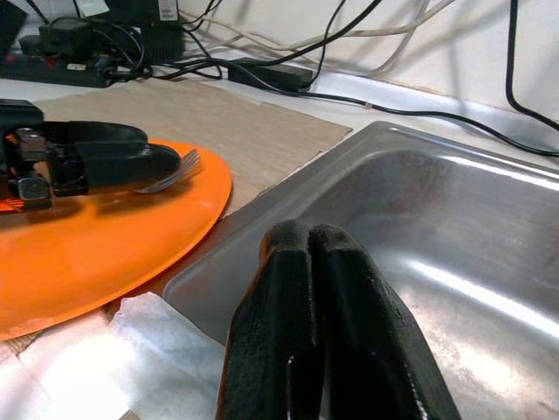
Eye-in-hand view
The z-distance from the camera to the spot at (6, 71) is 51.0 cm.
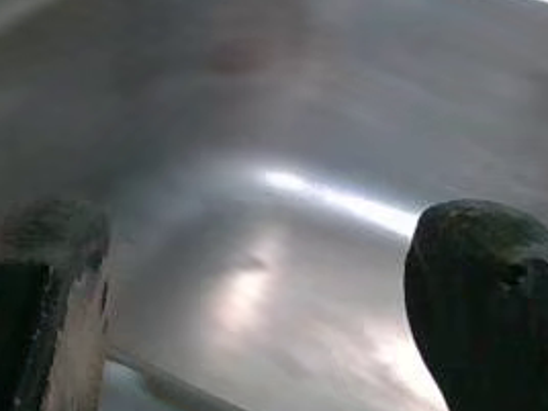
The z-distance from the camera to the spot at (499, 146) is 51.4 cm.
